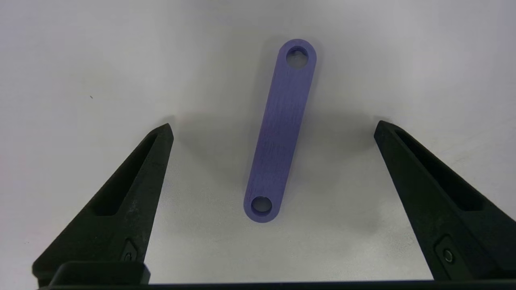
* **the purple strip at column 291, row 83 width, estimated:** 1.8 cm
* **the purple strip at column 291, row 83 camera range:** 12.0 cm
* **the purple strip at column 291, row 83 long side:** 8.8 cm
